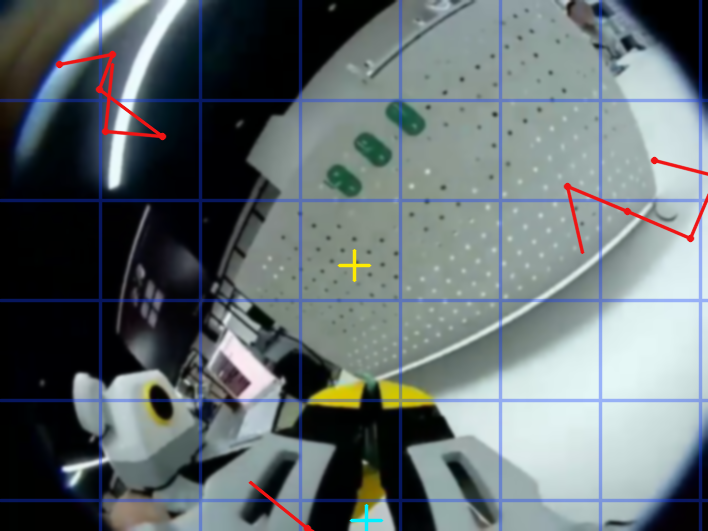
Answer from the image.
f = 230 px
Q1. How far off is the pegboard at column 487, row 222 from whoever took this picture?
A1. 0.249 meters or so.

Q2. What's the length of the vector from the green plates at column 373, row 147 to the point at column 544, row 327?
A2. ~0.323 meters

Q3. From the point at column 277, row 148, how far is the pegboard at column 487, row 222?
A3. About 3.050 meters.

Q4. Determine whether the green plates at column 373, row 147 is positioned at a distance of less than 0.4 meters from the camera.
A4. yes

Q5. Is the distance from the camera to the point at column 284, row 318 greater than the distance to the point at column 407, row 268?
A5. yes

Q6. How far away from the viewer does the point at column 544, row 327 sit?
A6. 0.253 meters, roughly.

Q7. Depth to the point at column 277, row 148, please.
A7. It's 2.543 meters away.

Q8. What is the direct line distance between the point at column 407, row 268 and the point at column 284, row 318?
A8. My estimate is 0.272 meters.

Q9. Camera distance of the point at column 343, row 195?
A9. Somewhere near 0.273 meters.

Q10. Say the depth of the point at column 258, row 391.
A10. About 0.667 meters from the camera.

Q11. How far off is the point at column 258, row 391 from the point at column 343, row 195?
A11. The distance is about 0.729 meters.

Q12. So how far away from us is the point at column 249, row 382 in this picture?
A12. About 0.665 meters from the camera.

